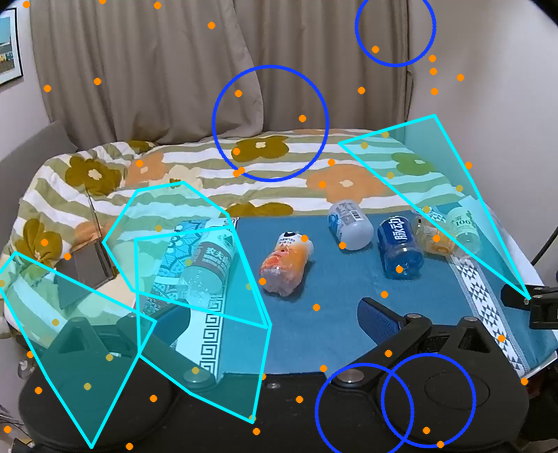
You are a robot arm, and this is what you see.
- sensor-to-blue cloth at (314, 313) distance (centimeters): 35.9
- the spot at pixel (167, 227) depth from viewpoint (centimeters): 81.2
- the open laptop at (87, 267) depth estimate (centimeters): 68.1
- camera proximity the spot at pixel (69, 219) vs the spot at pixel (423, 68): spot at pixel (69, 219)
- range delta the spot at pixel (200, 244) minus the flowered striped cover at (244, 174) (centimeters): -61.6
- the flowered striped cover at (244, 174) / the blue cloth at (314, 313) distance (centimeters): 77.2
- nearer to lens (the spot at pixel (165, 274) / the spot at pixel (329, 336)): spot at pixel (329, 336)
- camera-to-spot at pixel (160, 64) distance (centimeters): 105.2
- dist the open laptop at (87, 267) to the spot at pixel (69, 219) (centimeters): 30.2
